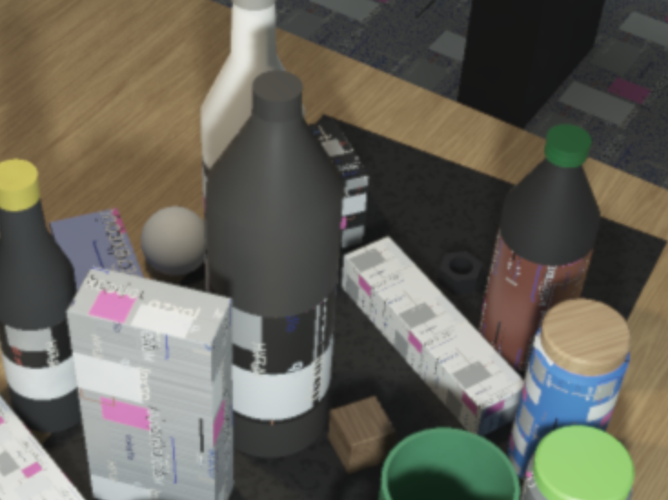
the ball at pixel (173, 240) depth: 1.063 meters
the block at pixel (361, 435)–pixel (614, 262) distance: 0.315 meters
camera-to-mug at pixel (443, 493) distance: 0.941 meters
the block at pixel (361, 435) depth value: 0.950 meters
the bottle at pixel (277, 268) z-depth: 0.834 meters
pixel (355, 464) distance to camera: 0.963 meters
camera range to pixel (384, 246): 1.085 meters
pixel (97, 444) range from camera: 0.893 meters
